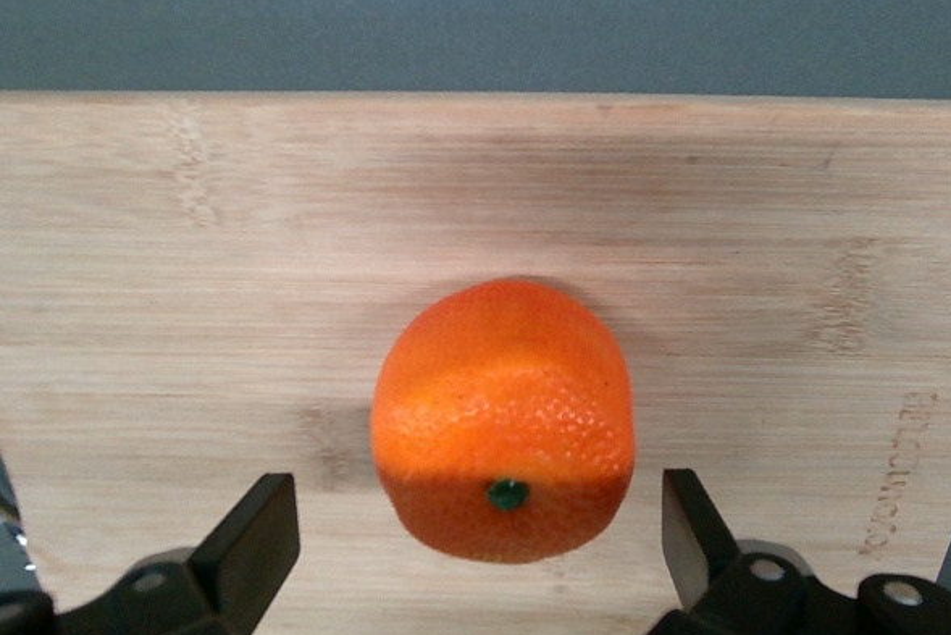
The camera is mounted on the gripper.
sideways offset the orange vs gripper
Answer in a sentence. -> Measured sideways from the fingers, the position of the orange is 7mm right.
